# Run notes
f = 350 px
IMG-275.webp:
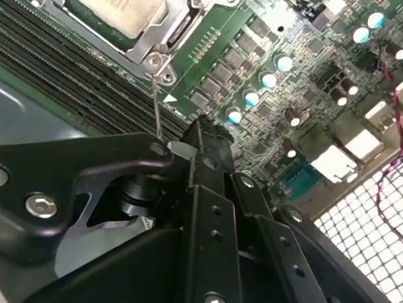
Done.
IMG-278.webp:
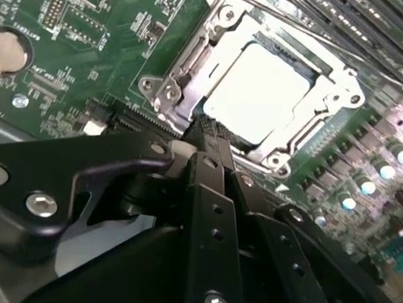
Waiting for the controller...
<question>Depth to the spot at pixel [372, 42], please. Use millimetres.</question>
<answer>170</answer>
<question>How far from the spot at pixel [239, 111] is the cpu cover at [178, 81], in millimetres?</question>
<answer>35</answer>
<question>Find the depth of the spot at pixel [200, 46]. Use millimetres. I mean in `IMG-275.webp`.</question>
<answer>195</answer>
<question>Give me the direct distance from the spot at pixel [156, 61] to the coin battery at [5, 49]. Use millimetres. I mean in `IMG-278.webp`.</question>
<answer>73</answer>
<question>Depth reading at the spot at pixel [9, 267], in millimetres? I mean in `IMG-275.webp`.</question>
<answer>63</answer>
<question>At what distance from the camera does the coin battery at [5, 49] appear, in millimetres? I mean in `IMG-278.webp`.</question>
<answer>161</answer>
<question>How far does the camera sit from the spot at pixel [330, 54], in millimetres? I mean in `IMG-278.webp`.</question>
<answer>173</answer>
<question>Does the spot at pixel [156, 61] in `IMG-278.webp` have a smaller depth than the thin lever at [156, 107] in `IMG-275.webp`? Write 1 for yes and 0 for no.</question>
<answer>1</answer>
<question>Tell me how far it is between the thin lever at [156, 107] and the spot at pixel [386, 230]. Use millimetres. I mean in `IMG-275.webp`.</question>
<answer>138</answer>
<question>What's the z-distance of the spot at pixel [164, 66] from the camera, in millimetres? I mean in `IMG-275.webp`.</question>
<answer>196</answer>
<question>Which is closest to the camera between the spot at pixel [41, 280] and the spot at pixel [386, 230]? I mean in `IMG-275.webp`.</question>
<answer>spot at pixel [41, 280]</answer>
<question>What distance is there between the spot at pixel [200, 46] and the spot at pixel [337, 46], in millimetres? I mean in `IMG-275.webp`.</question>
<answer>76</answer>
